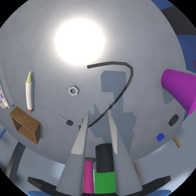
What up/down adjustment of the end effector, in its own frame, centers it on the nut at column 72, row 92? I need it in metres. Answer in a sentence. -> To bring the jaws onto the nut at column 72, row 92 vertically in the wrist view, the gripper should travel 0.015 m up.
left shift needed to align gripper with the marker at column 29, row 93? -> yes
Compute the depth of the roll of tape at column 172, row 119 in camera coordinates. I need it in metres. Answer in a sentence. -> From the viewpoint of this photo, the roll of tape at column 172, row 119 is 0.201 m away.
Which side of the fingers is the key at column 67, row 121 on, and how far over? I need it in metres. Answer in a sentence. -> To be in line with the key at column 67, row 121, the fingertips should slide 0.076 m left.
